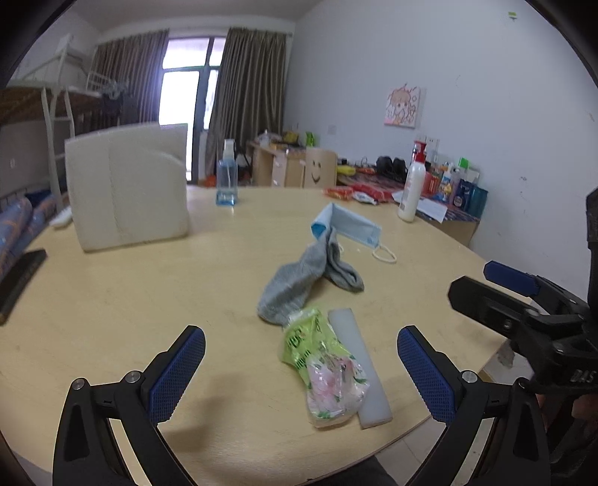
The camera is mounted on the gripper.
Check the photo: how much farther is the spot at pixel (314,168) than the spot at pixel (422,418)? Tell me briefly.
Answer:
Just about 99.2 centimetres.
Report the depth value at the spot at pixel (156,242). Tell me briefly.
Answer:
Depth: 27.0 centimetres.
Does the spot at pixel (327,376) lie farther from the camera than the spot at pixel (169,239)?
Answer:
no
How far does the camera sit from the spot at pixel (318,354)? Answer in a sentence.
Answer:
I'd say 12.8 centimetres.
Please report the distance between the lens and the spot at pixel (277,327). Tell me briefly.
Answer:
About 18.2 centimetres from the camera.
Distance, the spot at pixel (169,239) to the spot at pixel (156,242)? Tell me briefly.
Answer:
Close to 1.9 centimetres.
